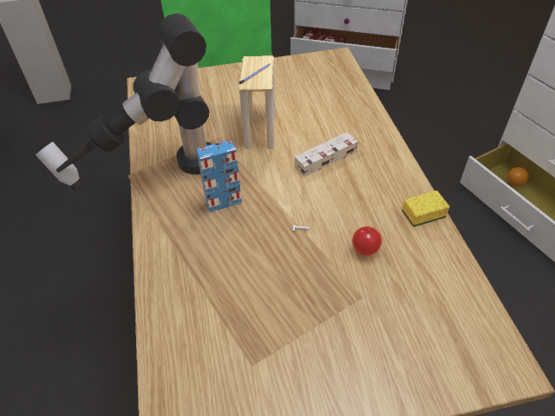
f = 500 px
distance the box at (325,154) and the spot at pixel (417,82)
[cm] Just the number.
161.2
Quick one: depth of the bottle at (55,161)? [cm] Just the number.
116.0
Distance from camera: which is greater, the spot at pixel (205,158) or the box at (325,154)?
box at (325,154)
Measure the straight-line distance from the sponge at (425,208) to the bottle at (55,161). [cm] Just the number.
86.8
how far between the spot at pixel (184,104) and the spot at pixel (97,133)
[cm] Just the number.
20.6
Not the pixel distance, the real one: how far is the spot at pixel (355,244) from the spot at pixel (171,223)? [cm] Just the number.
44.6
